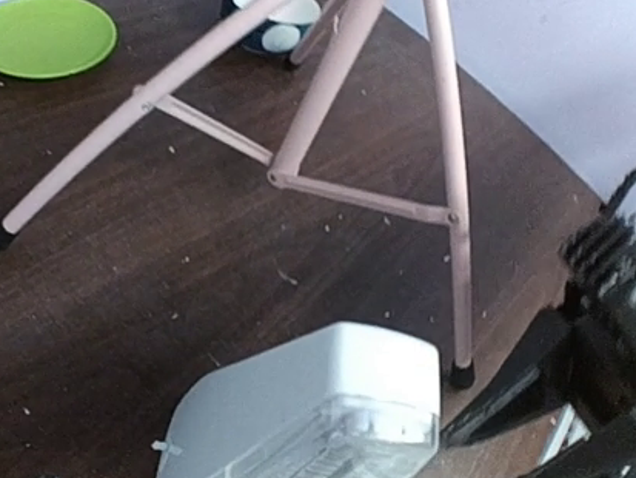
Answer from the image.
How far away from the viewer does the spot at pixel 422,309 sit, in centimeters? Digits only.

43.9

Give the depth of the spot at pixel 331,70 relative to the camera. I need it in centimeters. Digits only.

32.1

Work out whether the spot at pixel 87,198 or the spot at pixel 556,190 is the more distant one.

spot at pixel 556,190

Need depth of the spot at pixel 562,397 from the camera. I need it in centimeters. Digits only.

23.4

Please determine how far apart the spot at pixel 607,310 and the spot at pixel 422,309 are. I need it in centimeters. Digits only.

30.1

